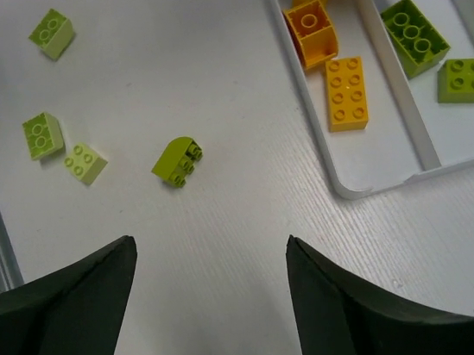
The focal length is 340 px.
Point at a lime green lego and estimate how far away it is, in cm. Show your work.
Position in the image: (175, 164)
Edges: (165, 181), (192, 139)
Apparent size = √((192 − 165)² + (181 − 139)²) = 50 px
Real size ≈ 4.6 cm
Depth = focal length × real size ÷ apparent size = 340 × 4.6 ÷ 50 = 31.3 cm
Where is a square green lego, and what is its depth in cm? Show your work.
Position in the image: (43, 133)
Edges: (25, 140), (59, 130)
Apparent size = √((59 − 25)² + (140 − 130)²) = 35 px
Real size ≈ 3.8 cm
Depth = focal length × real size ÷ apparent size = 340 × 3.8 ÷ 35 = 36.9 cm
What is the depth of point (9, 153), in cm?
39.9
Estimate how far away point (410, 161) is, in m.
0.301
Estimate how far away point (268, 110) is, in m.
0.339
